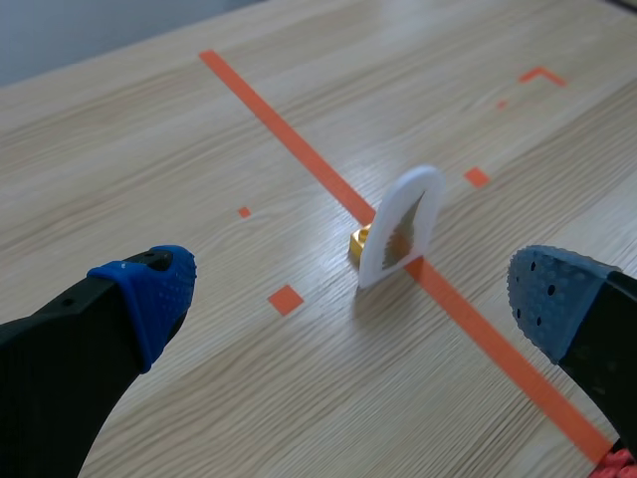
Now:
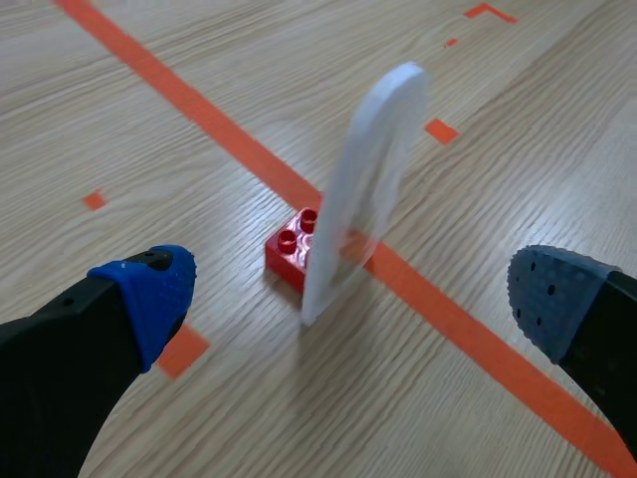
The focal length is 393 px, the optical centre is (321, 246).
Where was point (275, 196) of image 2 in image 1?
[351, 216]
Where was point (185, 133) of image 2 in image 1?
[298, 172]
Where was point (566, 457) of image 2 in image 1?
[520, 400]
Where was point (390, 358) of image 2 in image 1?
[411, 323]
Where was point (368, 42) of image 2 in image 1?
[433, 105]
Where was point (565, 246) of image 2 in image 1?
hidden
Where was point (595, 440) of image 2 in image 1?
[544, 394]
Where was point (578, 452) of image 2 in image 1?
[529, 399]
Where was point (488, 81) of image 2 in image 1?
[526, 137]
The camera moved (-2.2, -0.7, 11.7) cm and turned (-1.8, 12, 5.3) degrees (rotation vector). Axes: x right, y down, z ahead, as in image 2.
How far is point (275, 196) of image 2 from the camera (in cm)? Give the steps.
Match in image 1: (351, 216)
Lens distortion: small
Without the rotation = (351, 216) rotated by (1.8, -12, -5.3) degrees = (265, 204)
Parallax in x = 265 - 275 = -10 px
Pixels from centre = 265 - 321 = -56 px
Depth = (focal length · move right - pixels from centre · move ahead) / parallax = (393 · (-2.2) - (-56) · 11.7) / (-10) = (-864.6 - (-655.2)) / (-10) = -209.4 / (-10) = 20.9 cm
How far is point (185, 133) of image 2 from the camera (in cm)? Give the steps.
Match in image 1: (298, 172)
Lens distortion: small
Without the rotation = (298, 172) rotated by (1.8, -12, -5.3) degrees = (205, 163)
Parallax in y = 163 - 133 = 30 px
Pixels from centre = 163 - 246 = -83 px
Depth = (focal length · move down - pixels from centre · move ahead) / parallax = (393 · (-0.7) - (-83) · 11.7) / 30 = (-275.1 - (-971.1)) / 30 = 696 / 30 = 23.2 cm
